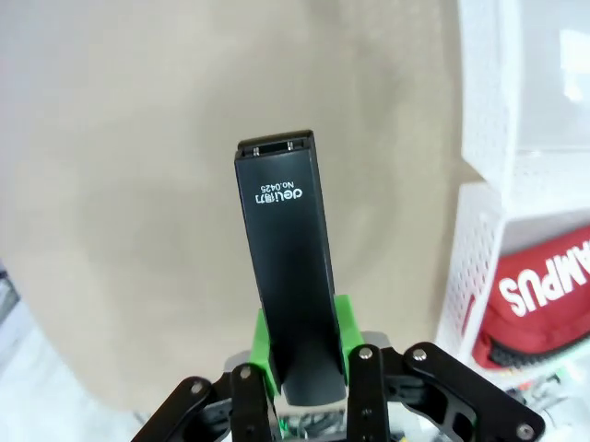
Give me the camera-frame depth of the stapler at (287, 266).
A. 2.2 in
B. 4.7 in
B.
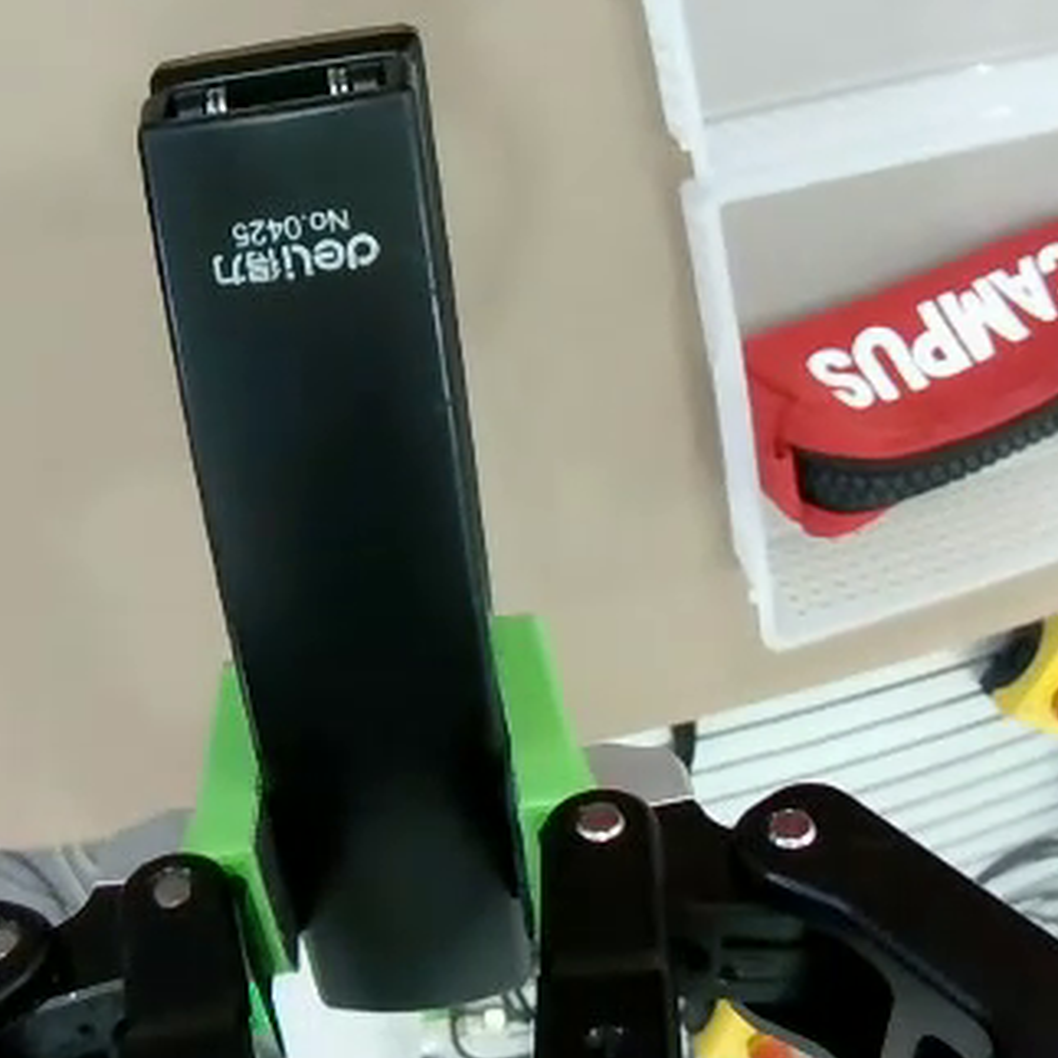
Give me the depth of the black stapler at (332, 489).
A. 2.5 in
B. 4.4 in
B.
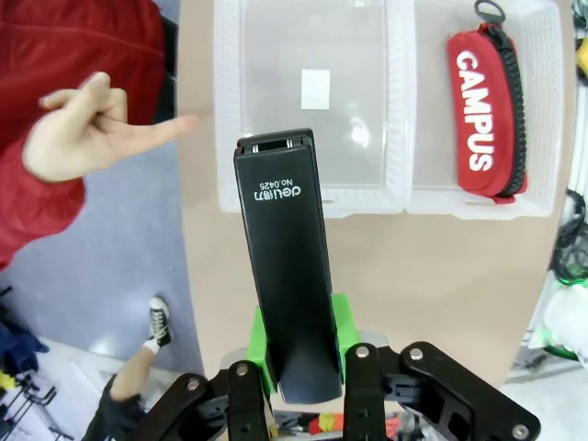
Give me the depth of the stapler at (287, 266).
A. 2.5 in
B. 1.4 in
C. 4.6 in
C.
